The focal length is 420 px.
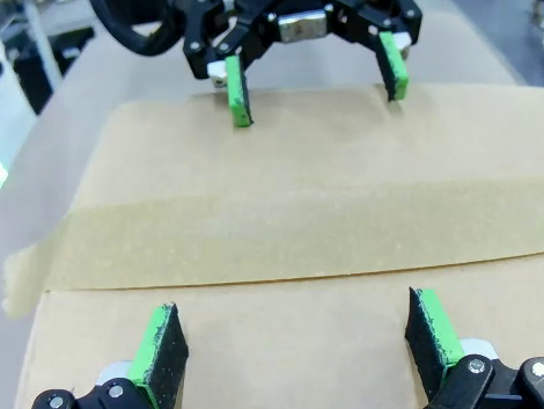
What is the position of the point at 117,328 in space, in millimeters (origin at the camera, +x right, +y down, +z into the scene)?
(-62, 49, 155)

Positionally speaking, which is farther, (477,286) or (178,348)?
(477,286)

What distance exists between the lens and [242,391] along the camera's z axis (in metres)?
0.138

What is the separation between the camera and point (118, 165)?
22.5 centimetres

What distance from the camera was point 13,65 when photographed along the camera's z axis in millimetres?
1499

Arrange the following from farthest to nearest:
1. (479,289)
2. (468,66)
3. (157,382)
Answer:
(468,66) > (479,289) > (157,382)

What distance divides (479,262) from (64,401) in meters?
0.165

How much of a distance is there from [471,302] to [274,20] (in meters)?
0.201

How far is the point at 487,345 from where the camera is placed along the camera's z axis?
10.1cm

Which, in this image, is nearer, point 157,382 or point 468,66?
point 157,382

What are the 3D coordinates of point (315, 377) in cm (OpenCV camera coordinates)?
(1.5, 6.1, 14.0)

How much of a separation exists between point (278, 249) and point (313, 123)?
0.091 meters

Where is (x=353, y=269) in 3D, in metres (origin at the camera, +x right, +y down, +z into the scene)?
(0.034, 0.027, 0.171)

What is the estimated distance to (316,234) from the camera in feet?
0.603

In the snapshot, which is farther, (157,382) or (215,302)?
(215,302)

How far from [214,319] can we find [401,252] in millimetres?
83

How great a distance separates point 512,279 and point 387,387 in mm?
75

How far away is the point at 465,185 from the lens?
0.654 feet

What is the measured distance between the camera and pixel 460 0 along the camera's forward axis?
8.685ft

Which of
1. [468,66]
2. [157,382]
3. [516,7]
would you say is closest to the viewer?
[157,382]

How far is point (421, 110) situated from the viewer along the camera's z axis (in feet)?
0.799

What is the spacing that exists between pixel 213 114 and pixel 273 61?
0.280 m

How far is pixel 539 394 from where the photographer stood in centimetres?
7.4
